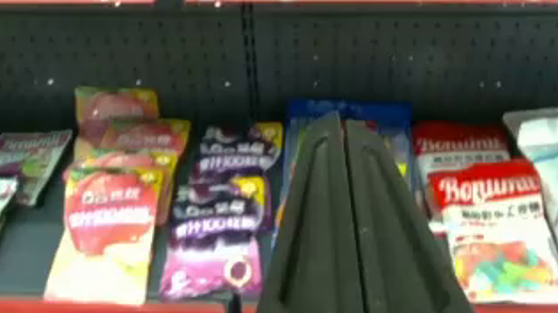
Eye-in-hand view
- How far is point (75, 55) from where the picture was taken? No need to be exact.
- I'd say 78 centimeters.
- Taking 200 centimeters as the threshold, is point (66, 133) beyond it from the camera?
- no
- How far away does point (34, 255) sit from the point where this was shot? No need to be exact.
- Roughly 68 centimeters.
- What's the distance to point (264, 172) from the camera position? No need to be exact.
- Roughly 72 centimeters.
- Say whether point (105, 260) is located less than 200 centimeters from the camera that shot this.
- yes
